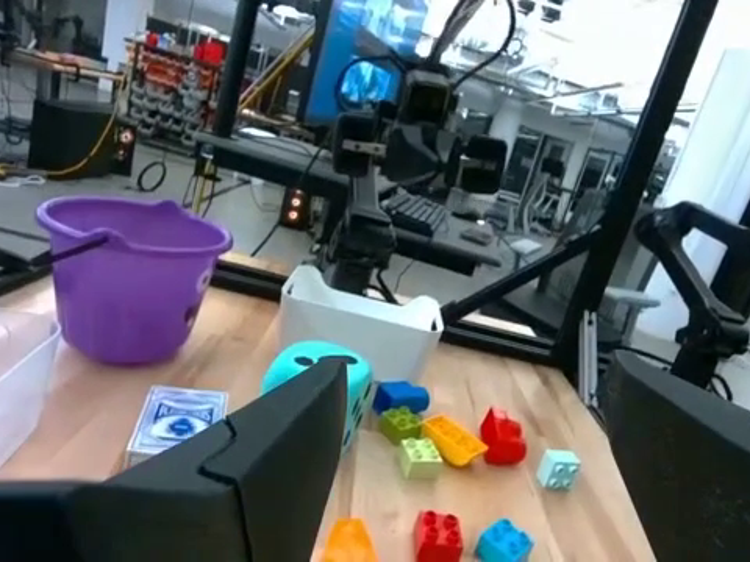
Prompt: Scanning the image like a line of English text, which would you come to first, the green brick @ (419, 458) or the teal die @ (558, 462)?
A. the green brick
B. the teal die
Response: A. the green brick

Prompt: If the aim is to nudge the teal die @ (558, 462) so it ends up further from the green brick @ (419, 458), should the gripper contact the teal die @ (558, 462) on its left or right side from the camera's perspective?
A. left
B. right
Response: A. left

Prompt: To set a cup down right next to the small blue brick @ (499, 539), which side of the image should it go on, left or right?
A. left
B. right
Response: B. right

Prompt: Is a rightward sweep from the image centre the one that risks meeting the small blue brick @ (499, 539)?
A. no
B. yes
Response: B. yes

